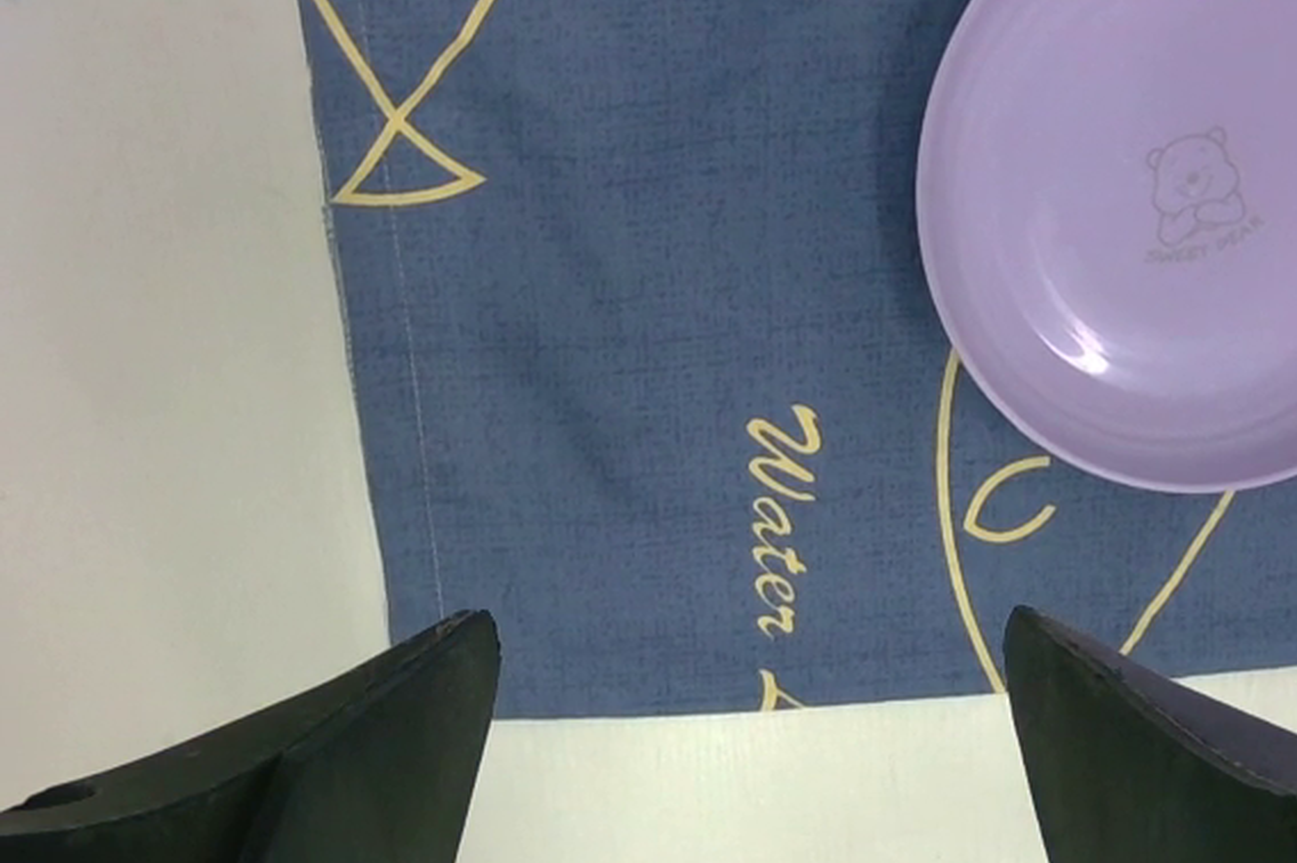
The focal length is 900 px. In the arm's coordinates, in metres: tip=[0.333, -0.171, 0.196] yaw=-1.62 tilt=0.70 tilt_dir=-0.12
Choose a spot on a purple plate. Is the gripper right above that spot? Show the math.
Purple plate: pixel (1190, 174)
Where the gripper would land: (725, 487)
Offset right in the image ≈ 0.158 m
Offset up in the image ≈ 0.107 m
Image right, in the arm's axes = (cos(yaw), sin(yaw)) = (cos(-1.62), sin(-1.62)) = (-0.049, -0.999)
Image up, in the arm's axes = (-sin(yaw), cos(yaw)) = (0.999, -0.049)
Move = offset right × image right + offset up × image up = 0.158 × (-0.049, -0.999) + 0.107 × (0.999, -0.049) = (0.099, -0.163) m
New position = tip + move = (0.333, -0.171) + (0.099, -0.163) = (0.432, -0.334) m
Distance to move = √(0.099² + (-0.163)²) = 0.191 m
Lined up (within 0.02 m)? 0.191 ≥ 0.02, so no
